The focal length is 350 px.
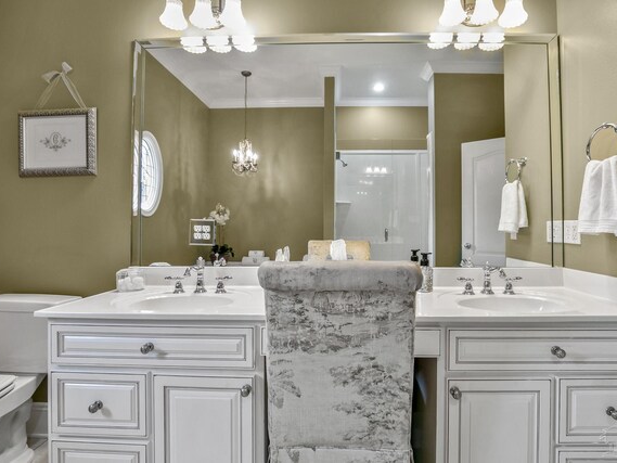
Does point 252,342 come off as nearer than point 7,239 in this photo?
Yes

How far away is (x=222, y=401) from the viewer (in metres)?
1.28

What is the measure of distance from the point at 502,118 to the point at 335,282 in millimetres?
1493

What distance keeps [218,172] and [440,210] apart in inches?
46.5

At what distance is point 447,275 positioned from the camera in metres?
1.83

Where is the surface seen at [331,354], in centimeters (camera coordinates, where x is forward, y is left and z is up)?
(96, -6, -33)

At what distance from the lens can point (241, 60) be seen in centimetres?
189

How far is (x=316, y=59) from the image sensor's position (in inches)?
73.6

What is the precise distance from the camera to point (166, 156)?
192 cm

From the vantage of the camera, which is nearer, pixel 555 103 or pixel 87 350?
pixel 87 350

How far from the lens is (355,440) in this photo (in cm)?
101

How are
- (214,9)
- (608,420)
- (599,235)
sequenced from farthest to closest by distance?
(214,9) → (599,235) → (608,420)

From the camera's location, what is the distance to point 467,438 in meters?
1.23

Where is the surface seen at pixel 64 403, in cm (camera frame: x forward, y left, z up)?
(133, 91, -64)

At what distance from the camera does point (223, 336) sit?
50.8 inches

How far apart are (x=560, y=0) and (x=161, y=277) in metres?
2.54

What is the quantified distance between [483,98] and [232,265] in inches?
62.0

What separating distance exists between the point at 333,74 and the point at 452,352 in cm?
145

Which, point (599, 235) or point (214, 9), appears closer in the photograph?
point (599, 235)

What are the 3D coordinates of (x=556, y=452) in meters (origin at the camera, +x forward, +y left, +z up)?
(1.23, -0.87, -0.77)

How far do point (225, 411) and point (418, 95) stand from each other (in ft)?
5.53

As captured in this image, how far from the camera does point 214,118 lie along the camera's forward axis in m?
1.90

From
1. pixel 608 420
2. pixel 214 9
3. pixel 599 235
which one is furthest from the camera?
pixel 214 9
